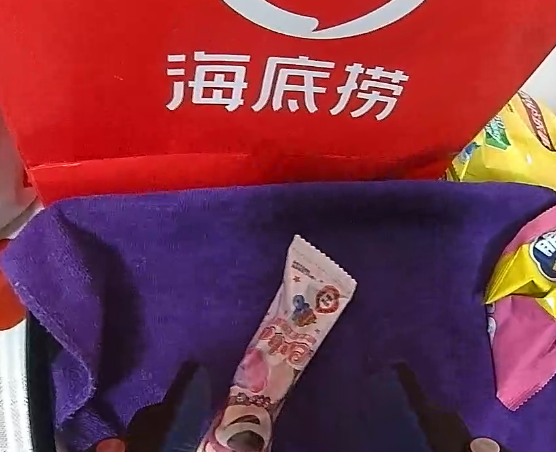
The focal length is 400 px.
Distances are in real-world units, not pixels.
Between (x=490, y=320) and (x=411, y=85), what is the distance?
137mm

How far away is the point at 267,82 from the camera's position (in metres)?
0.146

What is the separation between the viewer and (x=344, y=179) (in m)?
0.203

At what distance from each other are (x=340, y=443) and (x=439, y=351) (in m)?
0.073

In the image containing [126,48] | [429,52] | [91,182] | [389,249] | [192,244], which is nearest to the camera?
[126,48]

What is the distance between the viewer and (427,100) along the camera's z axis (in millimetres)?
165

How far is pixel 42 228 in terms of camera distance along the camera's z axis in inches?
5.91

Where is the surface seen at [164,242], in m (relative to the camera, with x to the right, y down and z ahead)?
(-0.053, 0.007, 0.182)

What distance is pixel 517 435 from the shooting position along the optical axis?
0.563ft

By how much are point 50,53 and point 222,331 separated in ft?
0.444

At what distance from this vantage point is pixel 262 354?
0.506ft

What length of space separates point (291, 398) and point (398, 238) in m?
0.106

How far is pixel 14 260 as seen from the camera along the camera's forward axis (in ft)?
0.463

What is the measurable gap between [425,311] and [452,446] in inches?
5.48

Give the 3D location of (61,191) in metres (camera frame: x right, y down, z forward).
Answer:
(-0.099, -0.018, 0.165)

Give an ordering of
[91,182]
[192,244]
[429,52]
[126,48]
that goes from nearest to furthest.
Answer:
[126,48] < [429,52] < [91,182] < [192,244]

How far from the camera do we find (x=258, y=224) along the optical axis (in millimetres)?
192

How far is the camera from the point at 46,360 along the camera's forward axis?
0.130 meters

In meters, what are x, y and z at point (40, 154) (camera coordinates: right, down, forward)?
(-0.100, -0.032, 0.148)

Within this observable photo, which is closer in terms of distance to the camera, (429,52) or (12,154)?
(429,52)

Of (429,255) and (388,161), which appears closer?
(388,161)

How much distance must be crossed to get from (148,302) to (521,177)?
25.0cm

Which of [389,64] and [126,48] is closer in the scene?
[126,48]
